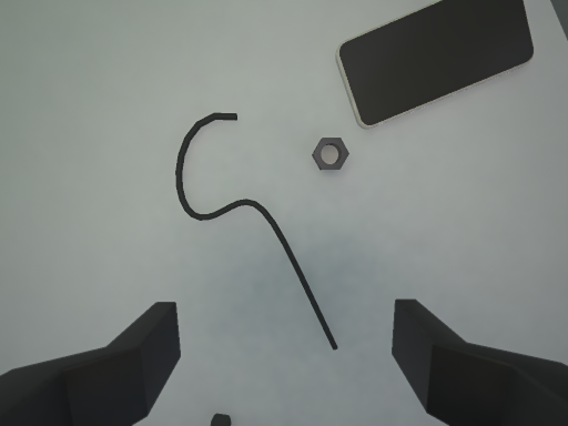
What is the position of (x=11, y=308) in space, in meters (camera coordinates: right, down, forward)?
(-0.263, 0.093, 0.244)

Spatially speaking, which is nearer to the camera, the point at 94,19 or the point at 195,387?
the point at 94,19

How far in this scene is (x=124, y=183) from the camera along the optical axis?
0.225 meters

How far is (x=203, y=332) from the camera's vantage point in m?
0.248

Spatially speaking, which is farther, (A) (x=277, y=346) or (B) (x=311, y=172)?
(A) (x=277, y=346)

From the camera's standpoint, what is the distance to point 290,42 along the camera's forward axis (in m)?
0.206

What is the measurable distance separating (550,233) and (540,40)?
0.165m

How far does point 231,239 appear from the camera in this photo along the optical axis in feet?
0.763

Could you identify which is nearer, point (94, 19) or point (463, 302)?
point (94, 19)

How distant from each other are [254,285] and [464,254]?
0.648ft

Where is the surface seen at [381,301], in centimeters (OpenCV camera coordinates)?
(9.3, 8.4, 24.2)

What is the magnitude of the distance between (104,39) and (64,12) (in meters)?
0.036

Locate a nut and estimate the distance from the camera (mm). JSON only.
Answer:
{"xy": [340, 151], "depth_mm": 212}

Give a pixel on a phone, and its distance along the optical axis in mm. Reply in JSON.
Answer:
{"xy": [432, 56], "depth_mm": 200}

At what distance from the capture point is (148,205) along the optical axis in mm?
228

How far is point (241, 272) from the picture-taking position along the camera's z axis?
23.8 centimetres

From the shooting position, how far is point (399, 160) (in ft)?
0.724

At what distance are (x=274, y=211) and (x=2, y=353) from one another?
0.307 m

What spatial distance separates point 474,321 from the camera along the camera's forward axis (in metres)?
0.246
